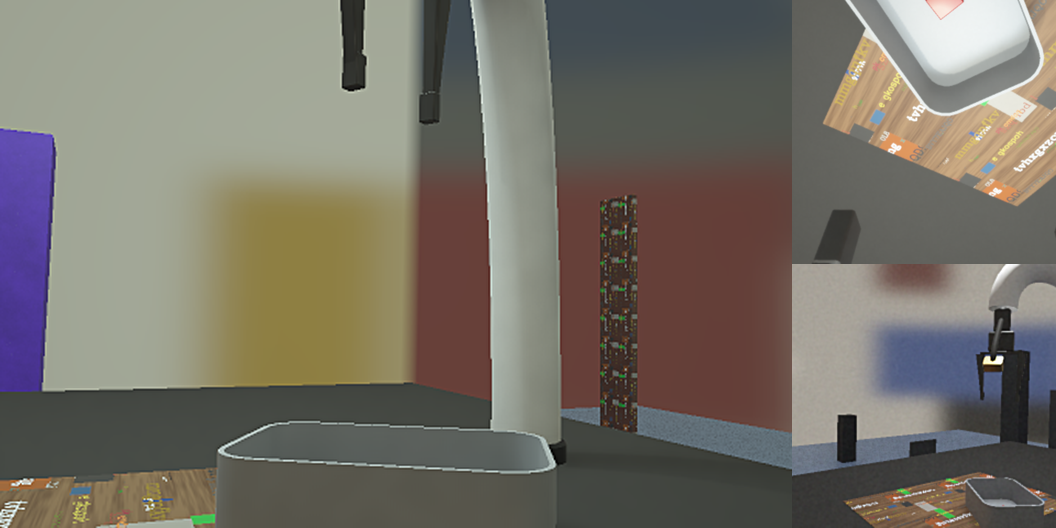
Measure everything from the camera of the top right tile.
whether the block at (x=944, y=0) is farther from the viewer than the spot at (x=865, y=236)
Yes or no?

no

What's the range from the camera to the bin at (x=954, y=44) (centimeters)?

Roughly 39.1 centimeters.

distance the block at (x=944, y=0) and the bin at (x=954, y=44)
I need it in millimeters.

Estimated: 62 millimeters.

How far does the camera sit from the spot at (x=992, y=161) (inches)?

The camera is 20.5 inches from the spot at (x=992, y=161).

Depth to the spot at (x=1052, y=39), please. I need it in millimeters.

Somewhere near 378 millimeters.

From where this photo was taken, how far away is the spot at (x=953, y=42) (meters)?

It's 0.389 meters away.

